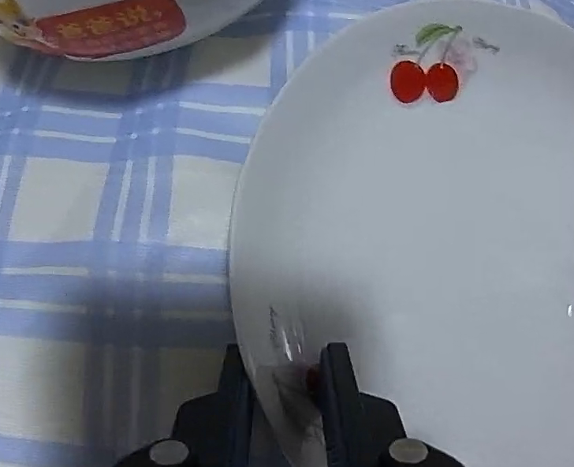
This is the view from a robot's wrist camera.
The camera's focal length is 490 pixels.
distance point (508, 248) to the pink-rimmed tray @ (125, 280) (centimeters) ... no pink-rimmed tray visible
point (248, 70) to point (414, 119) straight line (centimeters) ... 5.8
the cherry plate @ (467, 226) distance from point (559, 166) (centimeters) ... 5.1
